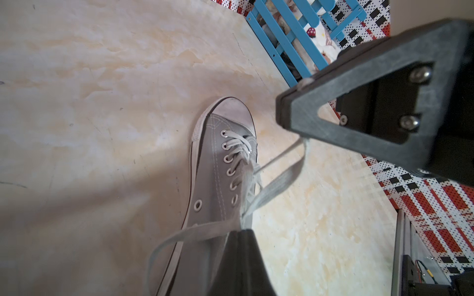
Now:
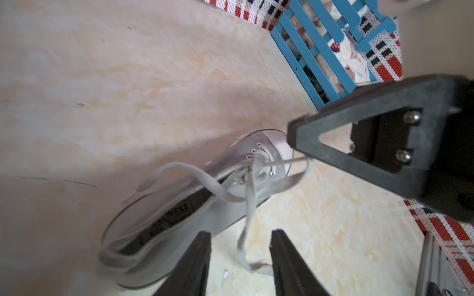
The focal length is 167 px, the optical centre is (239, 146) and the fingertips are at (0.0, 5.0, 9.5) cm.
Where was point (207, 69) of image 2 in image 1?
[175, 50]
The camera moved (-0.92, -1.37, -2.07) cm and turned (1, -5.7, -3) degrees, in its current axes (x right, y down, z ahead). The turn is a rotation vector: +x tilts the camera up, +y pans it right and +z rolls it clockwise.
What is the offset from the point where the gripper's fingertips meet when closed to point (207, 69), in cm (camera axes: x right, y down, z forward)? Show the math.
In image 1: (175, 50)
Lens distortion: small
With the camera's turn undone = (175, 50) rotated by (-1, 5.7, 3) degrees = (199, 54)
Disparity in y = 54 - 69 = -15 px
Pixels from centre = 54 - 146 = -92 px
Depth = (focal length · move down - pixels from centre · move ahead) / disparity = (167 · (-1.37) - (-92) · (-2.07)) / (-15) = (-228.79 - 190.44) / (-15) = -419.23 / (-15) = 27.9 cm
Right of the camera ≈ -5.5 cm
Down from the camera ≈ -12.0 cm
From the fingertips = (right, down, depth) - fingertips = (-5.5, -12.0, 27.9) - (0.0, 5.0, 9.5) = (-5.5, -17.0, 18.4) cm
Is that point where the fingertips would close? no
